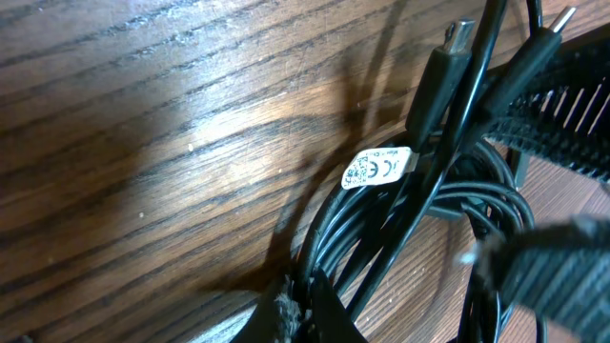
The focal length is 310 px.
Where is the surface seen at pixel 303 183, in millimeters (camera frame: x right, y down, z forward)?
(-1, 3, 96)

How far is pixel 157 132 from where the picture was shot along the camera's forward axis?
0.234 feet

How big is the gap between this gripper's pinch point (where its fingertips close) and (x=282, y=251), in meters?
0.011

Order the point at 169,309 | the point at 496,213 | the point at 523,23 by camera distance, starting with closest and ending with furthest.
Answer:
1. the point at 169,309
2. the point at 496,213
3. the point at 523,23

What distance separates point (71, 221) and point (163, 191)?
0.019 m

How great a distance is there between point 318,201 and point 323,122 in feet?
0.084

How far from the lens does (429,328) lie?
15.7 centimetres

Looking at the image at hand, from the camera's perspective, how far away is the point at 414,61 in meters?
0.112

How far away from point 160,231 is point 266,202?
0.029 m

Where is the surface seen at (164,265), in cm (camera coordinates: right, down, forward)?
(-3.6, 2.4, 7.8)

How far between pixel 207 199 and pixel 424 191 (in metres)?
0.062

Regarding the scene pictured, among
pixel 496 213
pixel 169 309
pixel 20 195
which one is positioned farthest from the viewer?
pixel 496 213

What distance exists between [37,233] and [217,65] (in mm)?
53

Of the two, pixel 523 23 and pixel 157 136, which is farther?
pixel 523 23

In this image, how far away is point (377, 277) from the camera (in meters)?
0.100

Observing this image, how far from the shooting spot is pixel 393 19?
4.05 inches

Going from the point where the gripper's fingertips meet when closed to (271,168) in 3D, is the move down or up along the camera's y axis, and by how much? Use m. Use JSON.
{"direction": "up", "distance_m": 0.035}

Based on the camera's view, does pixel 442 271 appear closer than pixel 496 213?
No

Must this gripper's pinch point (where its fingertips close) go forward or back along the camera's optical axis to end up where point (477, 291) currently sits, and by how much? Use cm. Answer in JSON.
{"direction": "forward", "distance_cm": 4.1}

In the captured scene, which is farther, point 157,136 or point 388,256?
point 388,256

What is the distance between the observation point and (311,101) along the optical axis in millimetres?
92

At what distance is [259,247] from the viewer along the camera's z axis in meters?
0.092

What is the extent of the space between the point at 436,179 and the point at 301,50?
5.3 cm

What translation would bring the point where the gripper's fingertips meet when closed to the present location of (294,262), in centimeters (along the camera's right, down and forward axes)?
(-0.3, -0.4, 0.5)

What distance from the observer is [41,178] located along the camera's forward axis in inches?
2.41

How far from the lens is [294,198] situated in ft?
0.314

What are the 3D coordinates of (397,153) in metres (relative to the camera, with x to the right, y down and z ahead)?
(0.024, -0.005, 0.082)
